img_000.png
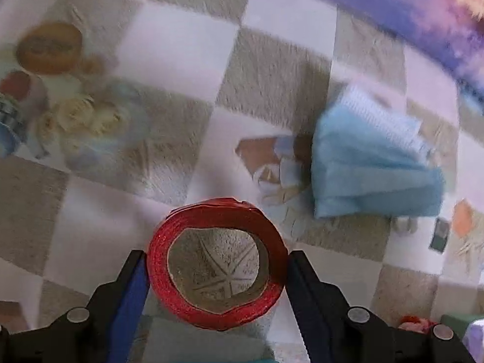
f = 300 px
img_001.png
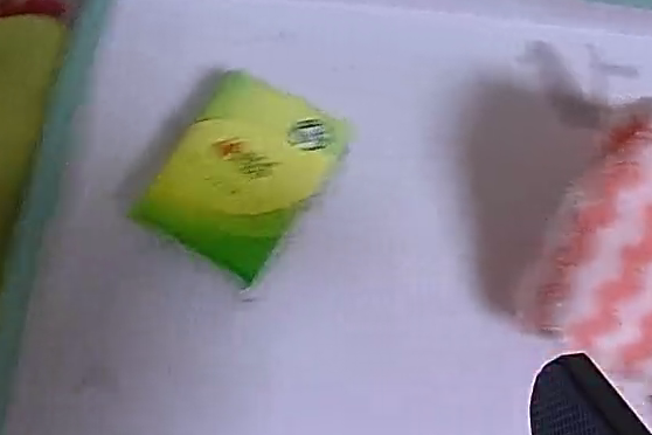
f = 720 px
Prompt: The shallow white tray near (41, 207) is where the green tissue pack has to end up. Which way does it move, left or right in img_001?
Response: Left

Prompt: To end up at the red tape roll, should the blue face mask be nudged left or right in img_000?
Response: Left

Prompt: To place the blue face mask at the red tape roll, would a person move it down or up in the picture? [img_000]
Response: Down

